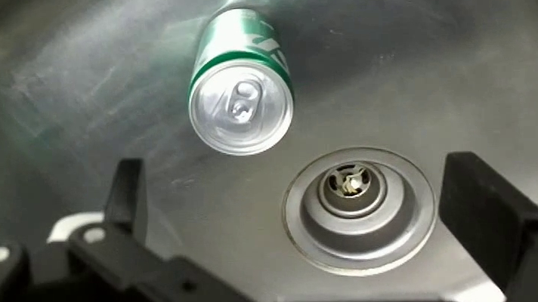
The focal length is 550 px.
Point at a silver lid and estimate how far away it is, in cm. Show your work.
Position in the image: (240, 102)
Edge pixels: (190, 107), (292, 107)
Size in pixels = 292 - 190 = 102 px
Real size ≈ 5.1 cm
Depth = focal length × real size / size in pixels = 550 × 5.1 / 102 = 27.5 cm
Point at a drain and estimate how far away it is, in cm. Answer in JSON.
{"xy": [357, 209], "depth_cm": 42.2}
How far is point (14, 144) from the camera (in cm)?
38.4
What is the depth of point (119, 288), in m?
0.097
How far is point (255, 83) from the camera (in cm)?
27.3
